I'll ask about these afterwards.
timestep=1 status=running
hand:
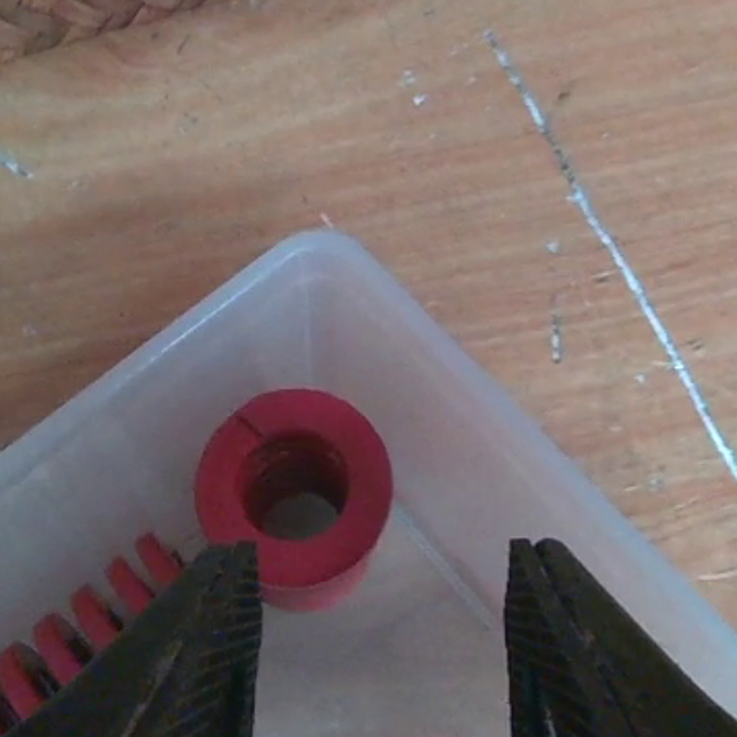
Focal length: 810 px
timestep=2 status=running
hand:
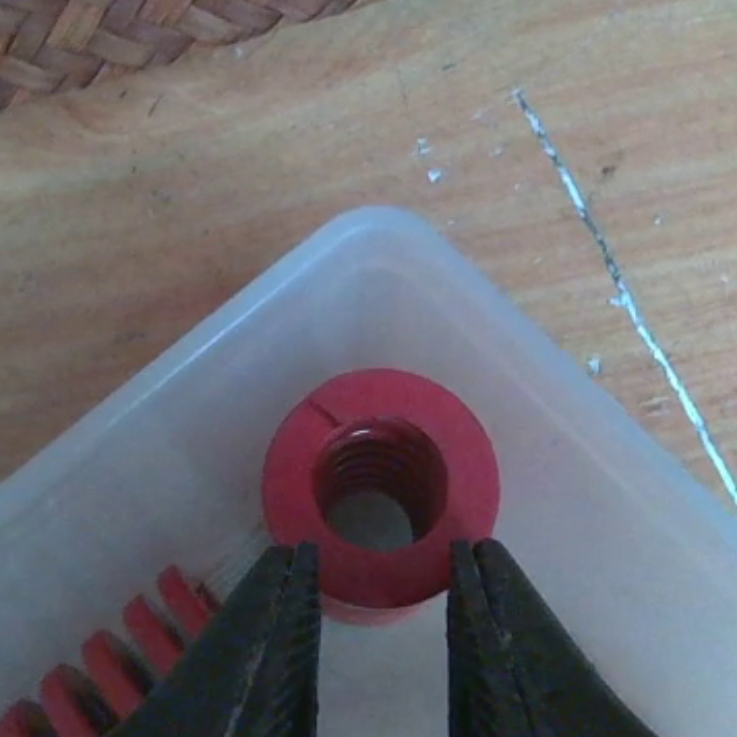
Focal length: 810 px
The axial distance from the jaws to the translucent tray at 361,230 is 90 mm.
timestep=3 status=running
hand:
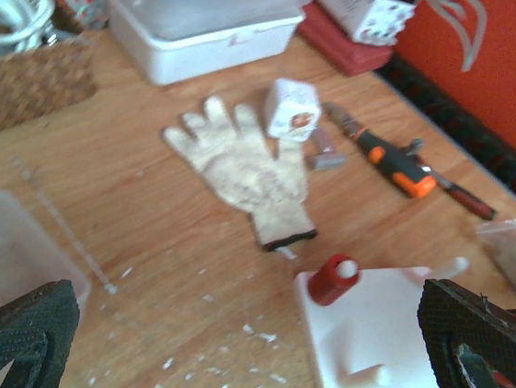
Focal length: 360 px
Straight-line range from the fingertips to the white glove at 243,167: 330 mm.
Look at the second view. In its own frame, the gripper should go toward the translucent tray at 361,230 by 5 mm left and 9 mm up.
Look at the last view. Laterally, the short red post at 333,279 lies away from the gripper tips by 72 mm right.
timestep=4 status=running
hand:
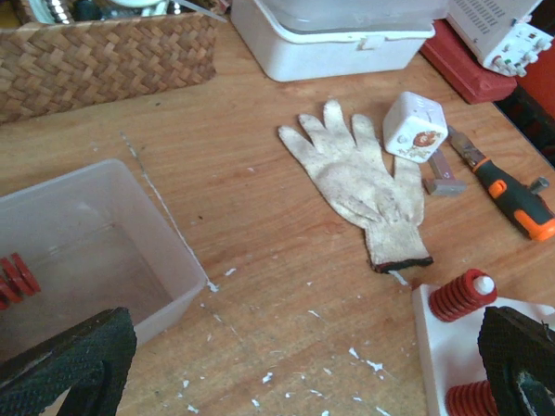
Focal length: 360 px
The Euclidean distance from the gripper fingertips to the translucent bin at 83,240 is 242 mm.
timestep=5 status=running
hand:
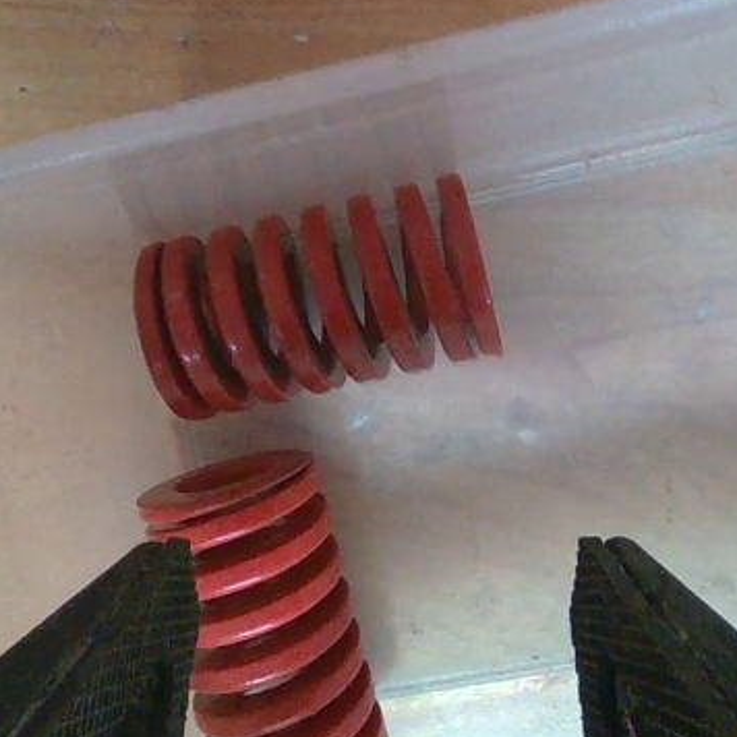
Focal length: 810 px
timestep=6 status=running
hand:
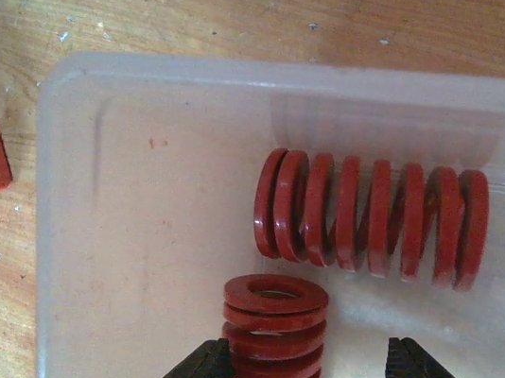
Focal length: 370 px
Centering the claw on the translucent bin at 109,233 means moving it 75 mm left and 10 mm up.
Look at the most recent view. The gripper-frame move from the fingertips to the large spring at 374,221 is 14 mm right, 38 mm up and 3 mm forward.
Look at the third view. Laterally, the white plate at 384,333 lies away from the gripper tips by 129 mm right.
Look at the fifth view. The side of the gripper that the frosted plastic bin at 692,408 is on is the right.
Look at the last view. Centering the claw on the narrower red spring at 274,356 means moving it 8 mm left and 3 mm up.
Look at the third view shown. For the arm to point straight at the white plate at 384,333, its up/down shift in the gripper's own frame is 209 mm down.
